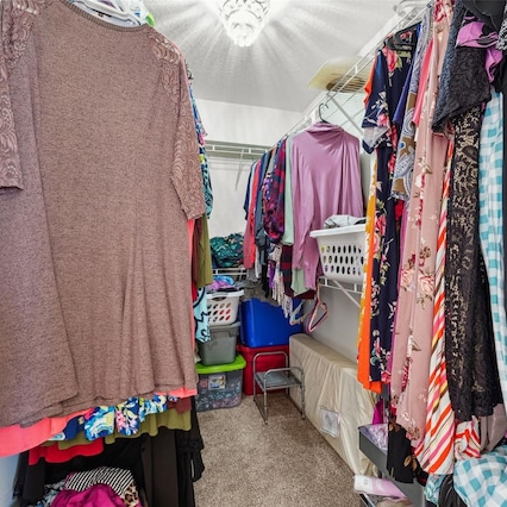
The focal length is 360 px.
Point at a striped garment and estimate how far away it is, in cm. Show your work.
Pixel: (438, 381)
Endpoints: (436, 471), (448, 157)
Apparent size = sqrt((448 - 436)**2 + (471 - 157)**2) = 314 px
True size ~ 79.5 cm
Depth = focal length * true size / apparent size = 360 * 79.5 / 314 = 91.1 cm
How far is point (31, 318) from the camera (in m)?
0.965
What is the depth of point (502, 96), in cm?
90.1
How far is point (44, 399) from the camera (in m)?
0.956
